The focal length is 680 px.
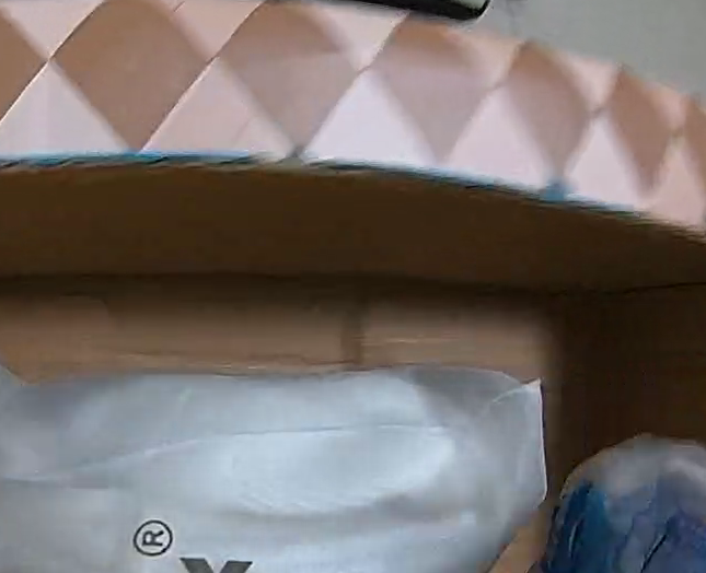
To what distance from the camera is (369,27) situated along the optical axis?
0.262 m

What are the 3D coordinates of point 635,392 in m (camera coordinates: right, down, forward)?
(0.119, 0.037, 0.261)

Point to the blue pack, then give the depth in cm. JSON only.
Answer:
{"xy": [650, 562], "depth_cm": 13.6}

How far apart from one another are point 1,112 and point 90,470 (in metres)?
0.176

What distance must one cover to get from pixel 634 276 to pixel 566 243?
6.3cm

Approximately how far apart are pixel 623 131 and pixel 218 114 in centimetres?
19.7

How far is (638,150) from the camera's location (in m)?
0.313

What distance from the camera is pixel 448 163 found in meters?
0.268

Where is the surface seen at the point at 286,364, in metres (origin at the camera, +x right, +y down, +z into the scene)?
(-0.023, 0.027, 0.226)

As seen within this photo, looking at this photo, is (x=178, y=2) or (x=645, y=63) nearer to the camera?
(x=178, y=2)

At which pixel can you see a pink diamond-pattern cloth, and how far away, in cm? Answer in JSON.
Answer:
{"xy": [180, 70], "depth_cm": 23.2}

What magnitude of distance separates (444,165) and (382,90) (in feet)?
0.125

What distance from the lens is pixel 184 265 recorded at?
0.202m

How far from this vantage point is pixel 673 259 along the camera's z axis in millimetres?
197

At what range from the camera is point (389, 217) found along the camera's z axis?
0.157 metres

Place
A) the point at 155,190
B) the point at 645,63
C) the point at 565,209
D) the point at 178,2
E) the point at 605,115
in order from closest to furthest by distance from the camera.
1. the point at 155,190
2. the point at 565,209
3. the point at 178,2
4. the point at 605,115
5. the point at 645,63

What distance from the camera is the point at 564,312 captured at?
277 millimetres

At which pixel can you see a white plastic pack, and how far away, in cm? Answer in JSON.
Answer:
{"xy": [223, 551], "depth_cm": 8.0}

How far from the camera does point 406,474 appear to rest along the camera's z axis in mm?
88

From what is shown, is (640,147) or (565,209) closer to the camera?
(565,209)
